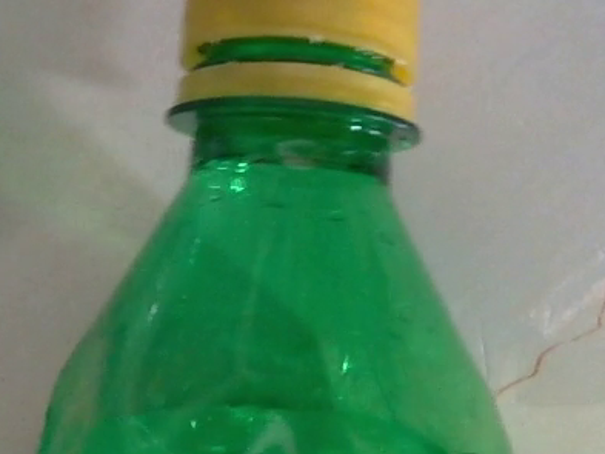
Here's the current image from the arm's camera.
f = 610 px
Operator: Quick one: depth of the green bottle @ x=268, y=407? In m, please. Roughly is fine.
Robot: about 0.06 m
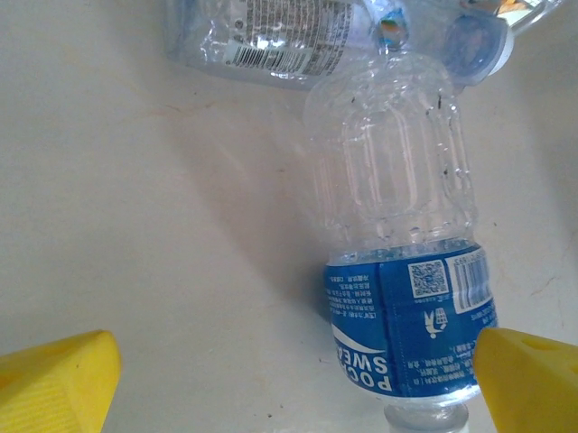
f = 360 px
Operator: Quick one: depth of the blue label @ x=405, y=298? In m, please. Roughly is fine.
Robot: about 0.12 m
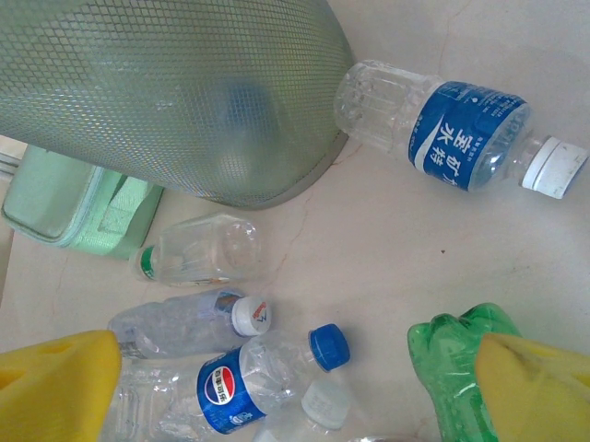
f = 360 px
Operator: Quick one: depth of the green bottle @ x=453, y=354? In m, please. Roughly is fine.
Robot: about 0.19 m
